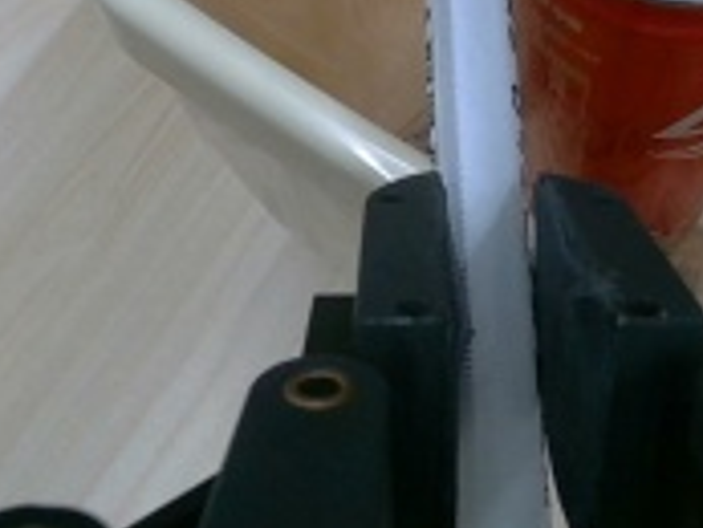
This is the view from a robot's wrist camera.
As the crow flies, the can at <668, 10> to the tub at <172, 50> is 7.4 centimeters.
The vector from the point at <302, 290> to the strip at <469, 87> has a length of 16.9 centimeters.
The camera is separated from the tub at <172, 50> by 13.3 centimeters.
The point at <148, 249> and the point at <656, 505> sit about 23.2 centimeters from each other.
